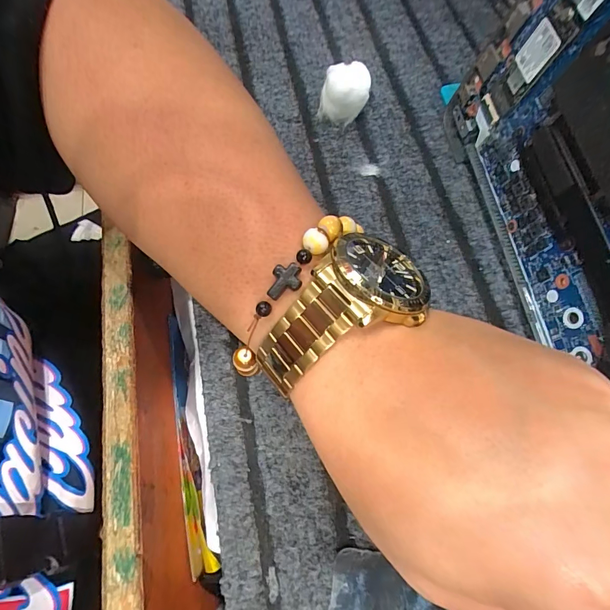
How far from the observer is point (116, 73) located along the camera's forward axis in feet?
0.557

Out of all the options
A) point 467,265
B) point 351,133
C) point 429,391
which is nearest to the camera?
point 429,391

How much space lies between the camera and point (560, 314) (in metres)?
0.177

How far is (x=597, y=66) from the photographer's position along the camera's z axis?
0.157 m

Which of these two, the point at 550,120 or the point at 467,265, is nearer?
the point at 550,120

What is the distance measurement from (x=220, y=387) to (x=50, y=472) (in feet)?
0.479

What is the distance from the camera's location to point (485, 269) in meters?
0.217

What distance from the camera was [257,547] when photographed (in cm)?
16.7

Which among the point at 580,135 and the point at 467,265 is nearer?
the point at 580,135

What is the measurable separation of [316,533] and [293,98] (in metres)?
0.274

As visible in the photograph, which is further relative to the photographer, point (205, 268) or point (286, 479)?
point (286, 479)

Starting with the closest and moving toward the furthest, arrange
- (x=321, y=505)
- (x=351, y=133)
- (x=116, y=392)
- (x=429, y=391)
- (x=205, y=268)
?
(x=429, y=391) → (x=205, y=268) → (x=321, y=505) → (x=116, y=392) → (x=351, y=133)

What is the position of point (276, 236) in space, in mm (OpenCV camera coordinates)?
(-11, -26, 144)

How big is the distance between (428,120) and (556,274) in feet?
0.480

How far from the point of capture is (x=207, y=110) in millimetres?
160

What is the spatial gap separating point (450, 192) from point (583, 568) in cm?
20.5

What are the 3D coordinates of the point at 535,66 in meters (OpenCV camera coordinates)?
(0.114, -0.118, 0.185)

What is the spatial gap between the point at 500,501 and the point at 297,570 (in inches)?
4.38

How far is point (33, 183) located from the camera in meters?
0.235

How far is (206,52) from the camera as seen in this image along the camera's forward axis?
0.186 metres

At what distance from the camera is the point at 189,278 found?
0.520 ft

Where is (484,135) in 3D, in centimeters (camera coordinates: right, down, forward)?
(10.6, -10.0, 22.1)

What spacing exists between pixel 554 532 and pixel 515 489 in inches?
0.42
